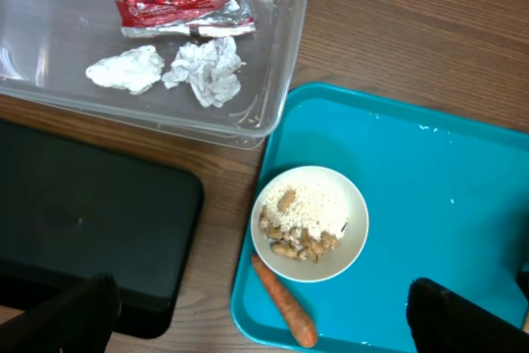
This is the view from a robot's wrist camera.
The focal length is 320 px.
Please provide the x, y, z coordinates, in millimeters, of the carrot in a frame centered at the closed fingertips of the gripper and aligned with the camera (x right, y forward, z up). (39, 256, -127)
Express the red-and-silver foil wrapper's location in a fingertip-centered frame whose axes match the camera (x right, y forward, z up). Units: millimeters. (-47, 208, 185)
